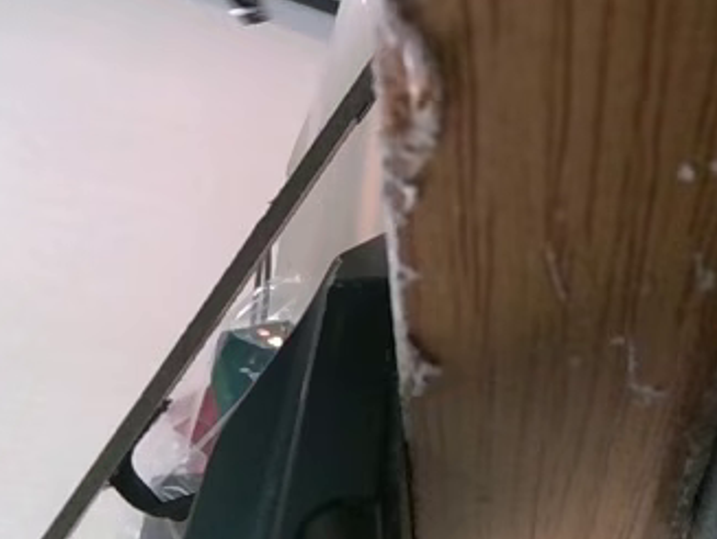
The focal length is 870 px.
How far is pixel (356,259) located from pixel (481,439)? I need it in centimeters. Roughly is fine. 3 cm
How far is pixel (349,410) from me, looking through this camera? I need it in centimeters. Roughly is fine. 7 cm
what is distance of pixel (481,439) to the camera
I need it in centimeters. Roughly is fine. 7 cm
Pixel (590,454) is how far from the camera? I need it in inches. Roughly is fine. 3 in
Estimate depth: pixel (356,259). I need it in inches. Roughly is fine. 4 in
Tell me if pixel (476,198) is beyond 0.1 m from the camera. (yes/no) no
